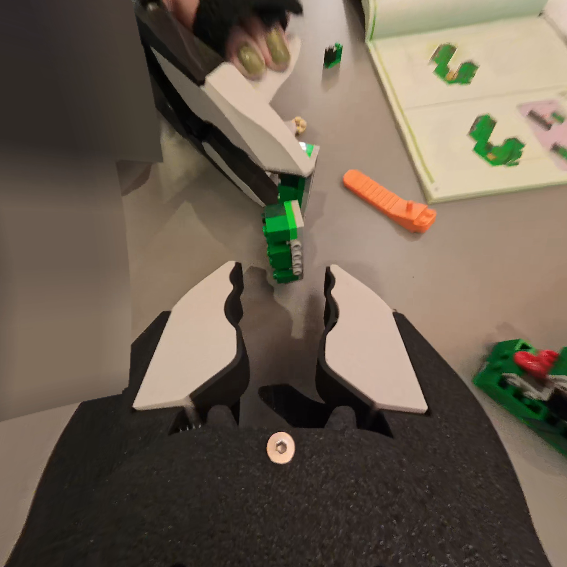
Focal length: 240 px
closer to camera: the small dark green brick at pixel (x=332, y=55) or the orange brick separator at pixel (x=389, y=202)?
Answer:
orange brick separator
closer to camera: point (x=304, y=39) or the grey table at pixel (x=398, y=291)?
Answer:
grey table at pixel (x=398, y=291)
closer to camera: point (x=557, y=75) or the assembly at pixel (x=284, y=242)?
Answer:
assembly at pixel (x=284, y=242)
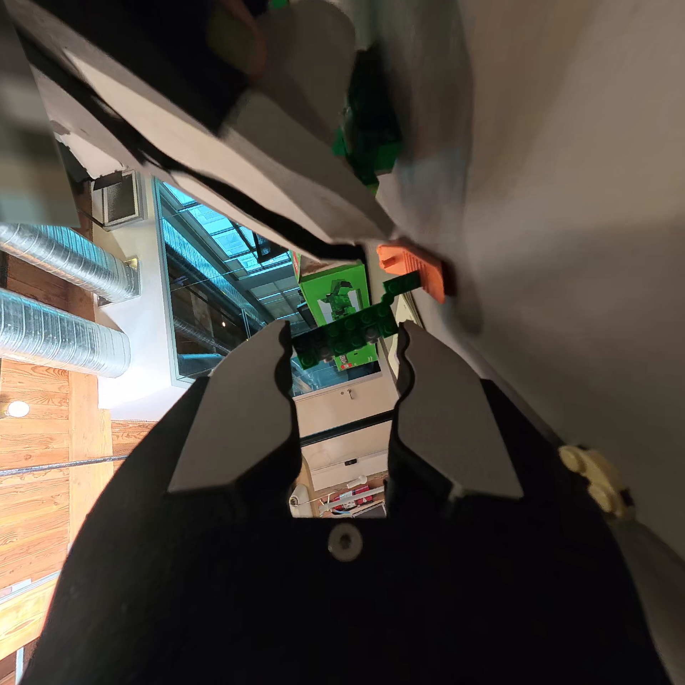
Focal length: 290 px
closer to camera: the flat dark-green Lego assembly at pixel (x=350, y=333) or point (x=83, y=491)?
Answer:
flat dark-green Lego assembly at pixel (x=350, y=333)
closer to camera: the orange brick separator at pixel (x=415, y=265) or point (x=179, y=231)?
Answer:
orange brick separator at pixel (x=415, y=265)
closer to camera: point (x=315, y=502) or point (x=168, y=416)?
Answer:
point (x=168, y=416)
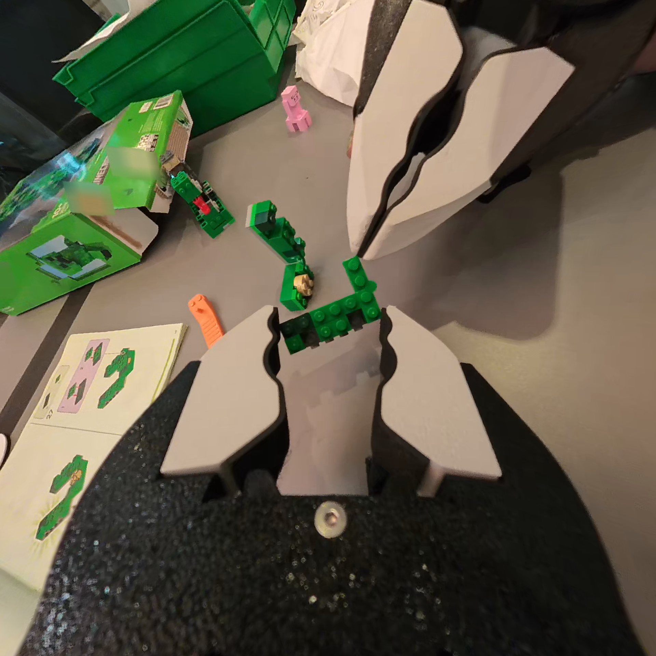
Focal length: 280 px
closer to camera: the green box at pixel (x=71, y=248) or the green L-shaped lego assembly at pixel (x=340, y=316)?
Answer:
green L-shaped lego assembly
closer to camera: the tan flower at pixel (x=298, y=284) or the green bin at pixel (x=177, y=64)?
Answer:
tan flower
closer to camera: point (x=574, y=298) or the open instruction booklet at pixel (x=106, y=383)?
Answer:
point (x=574, y=298)
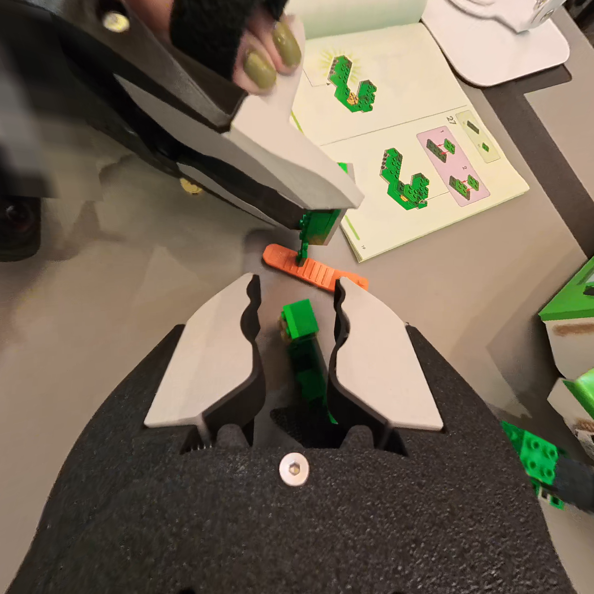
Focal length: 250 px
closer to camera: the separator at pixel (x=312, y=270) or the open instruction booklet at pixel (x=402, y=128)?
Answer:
separator
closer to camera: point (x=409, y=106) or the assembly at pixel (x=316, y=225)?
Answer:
assembly at pixel (x=316, y=225)
